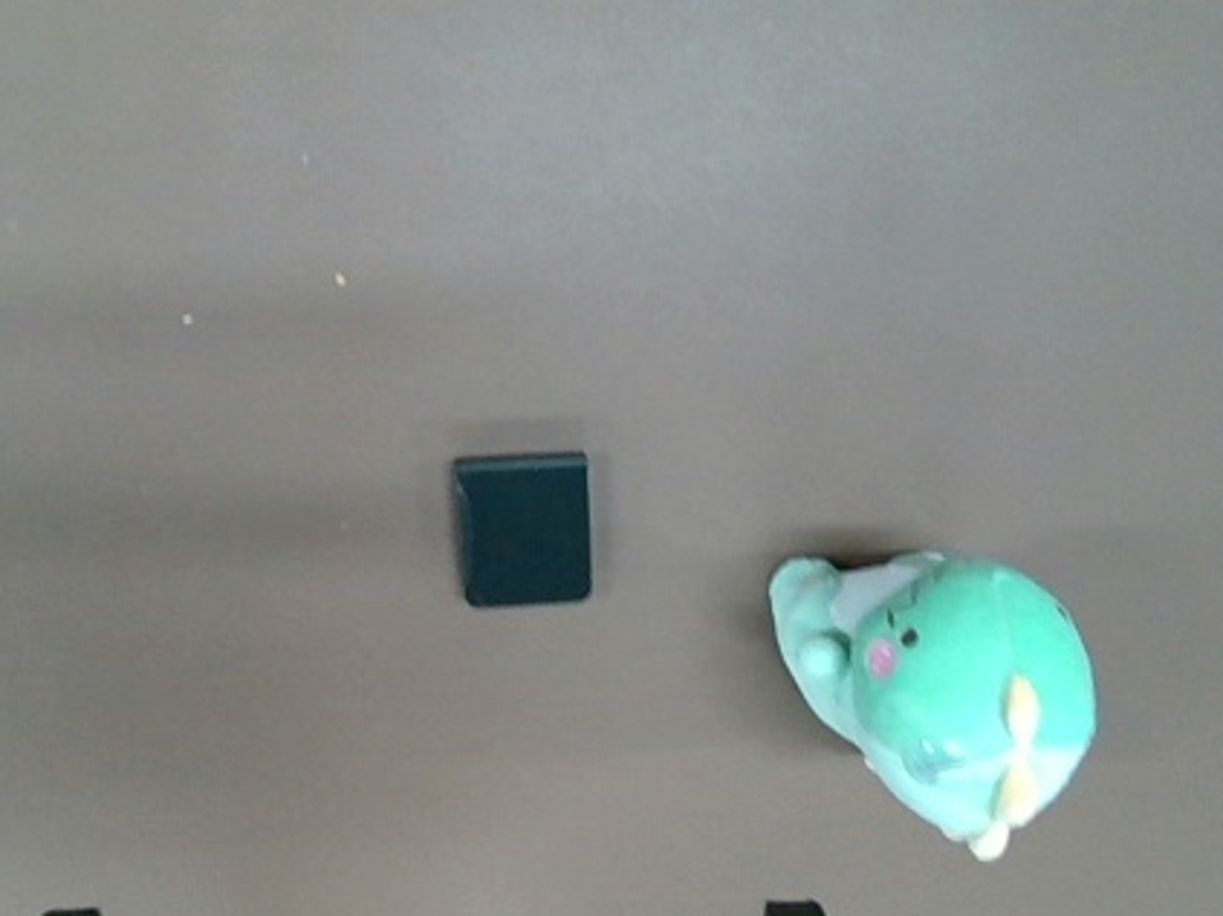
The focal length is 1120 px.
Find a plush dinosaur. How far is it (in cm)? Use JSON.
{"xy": [943, 666], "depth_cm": 47.5}
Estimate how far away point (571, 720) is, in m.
0.660
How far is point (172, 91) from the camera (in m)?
0.557
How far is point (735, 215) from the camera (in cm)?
58.0
